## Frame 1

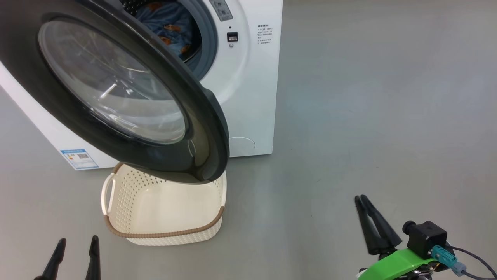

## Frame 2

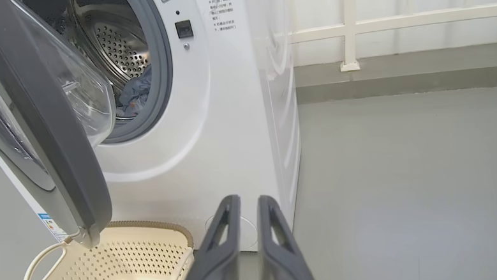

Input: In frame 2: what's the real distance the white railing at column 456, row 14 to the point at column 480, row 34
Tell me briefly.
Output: Straight line: 7.2 in.
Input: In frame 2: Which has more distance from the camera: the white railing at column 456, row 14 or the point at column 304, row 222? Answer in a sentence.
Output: The white railing at column 456, row 14 lies farther out.
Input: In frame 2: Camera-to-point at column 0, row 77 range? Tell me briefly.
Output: Looks like 7.7 in.
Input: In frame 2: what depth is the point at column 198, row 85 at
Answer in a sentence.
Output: The depth is 18.1 in.
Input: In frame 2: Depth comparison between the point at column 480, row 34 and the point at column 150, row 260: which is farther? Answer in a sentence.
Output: It's the point at column 480, row 34.
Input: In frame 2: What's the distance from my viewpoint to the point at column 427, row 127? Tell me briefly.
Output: Approximately 36.8 in.
